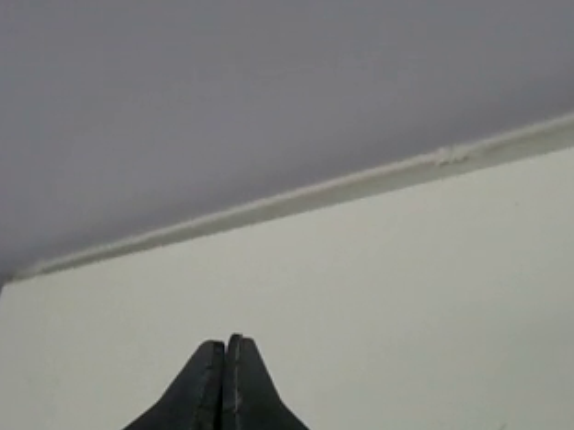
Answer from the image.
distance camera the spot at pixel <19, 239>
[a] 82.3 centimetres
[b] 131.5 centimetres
[a]
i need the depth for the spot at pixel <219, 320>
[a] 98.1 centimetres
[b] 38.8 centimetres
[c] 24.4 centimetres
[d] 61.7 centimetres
[d]
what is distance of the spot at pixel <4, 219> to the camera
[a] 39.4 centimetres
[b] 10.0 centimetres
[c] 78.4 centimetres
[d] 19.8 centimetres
[c]
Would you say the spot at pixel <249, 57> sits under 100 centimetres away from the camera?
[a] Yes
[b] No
[a]
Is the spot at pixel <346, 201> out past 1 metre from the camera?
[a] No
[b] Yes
[a]
